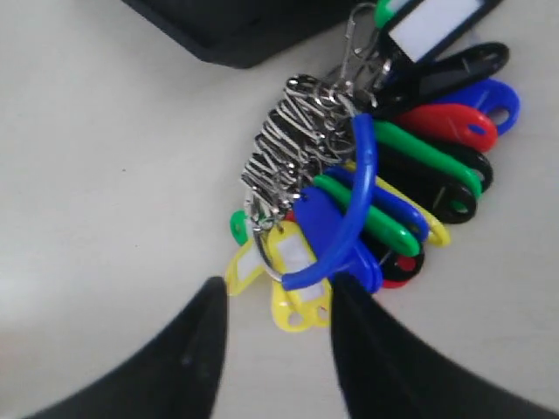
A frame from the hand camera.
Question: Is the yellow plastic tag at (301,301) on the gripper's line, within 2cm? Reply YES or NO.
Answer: NO

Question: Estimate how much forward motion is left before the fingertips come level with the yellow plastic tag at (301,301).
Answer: About 5.5cm

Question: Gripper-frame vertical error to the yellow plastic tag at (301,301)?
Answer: 3.7cm down

